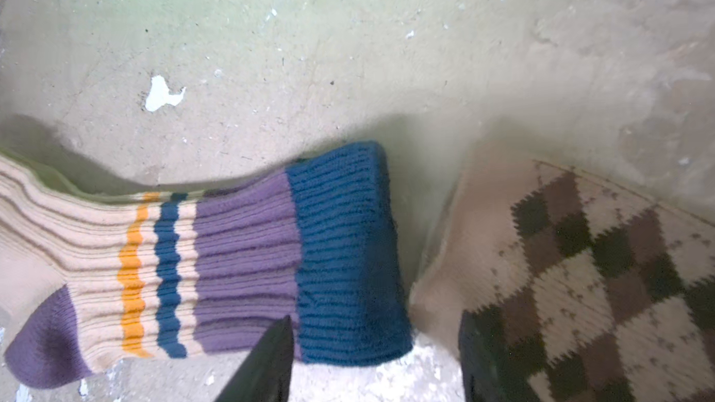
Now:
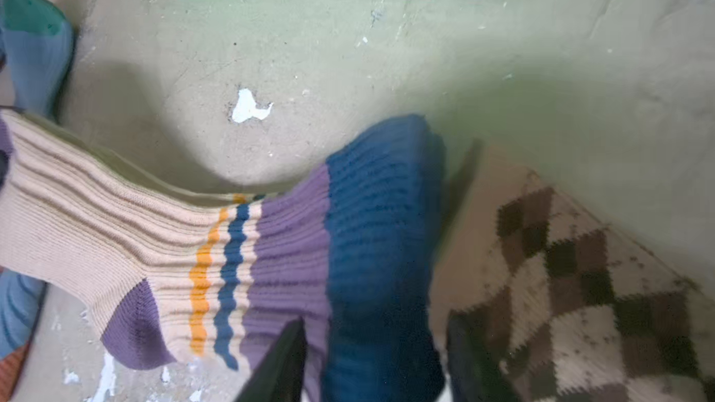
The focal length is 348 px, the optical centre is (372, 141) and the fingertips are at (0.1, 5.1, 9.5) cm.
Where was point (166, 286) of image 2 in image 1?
[90, 290]
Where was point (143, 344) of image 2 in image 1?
[53, 356]
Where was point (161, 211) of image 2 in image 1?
[72, 214]
